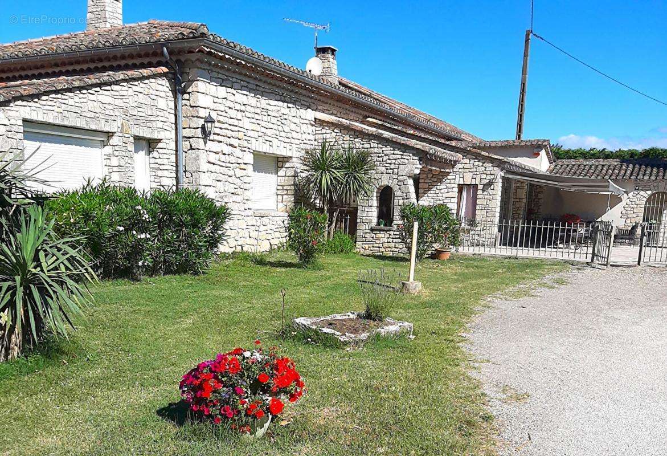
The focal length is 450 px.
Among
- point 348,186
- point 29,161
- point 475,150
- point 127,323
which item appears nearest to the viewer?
point 127,323

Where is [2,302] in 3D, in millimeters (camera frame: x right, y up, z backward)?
(-2737, -619, -3744)

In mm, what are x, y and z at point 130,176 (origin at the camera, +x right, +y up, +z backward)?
(-4174, 1049, -9320)

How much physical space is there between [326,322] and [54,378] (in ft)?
9.22

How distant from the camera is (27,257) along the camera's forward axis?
12.9ft

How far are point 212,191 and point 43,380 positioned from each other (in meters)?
6.51

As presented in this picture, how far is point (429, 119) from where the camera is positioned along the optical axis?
21484 millimetres

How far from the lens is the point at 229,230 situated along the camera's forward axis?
10.6 m

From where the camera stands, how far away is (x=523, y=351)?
516 centimetres

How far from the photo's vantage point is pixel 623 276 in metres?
10.2

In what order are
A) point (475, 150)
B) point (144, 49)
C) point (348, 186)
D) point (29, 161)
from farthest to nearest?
point (475, 150) → point (348, 186) → point (144, 49) → point (29, 161)

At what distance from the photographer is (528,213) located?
1952 cm

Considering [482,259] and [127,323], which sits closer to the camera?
[127,323]

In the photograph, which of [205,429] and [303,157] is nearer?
[205,429]

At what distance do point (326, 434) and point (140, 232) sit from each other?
5584 mm

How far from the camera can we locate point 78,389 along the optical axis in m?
3.82

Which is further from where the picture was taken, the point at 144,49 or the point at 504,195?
the point at 504,195

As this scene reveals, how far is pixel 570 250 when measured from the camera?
597 inches

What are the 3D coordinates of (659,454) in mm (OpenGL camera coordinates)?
(2219, -1535, -3078)

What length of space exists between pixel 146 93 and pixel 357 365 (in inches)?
299

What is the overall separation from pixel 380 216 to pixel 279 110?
5.64 meters

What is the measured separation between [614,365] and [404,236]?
7273 mm

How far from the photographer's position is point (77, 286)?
431 centimetres
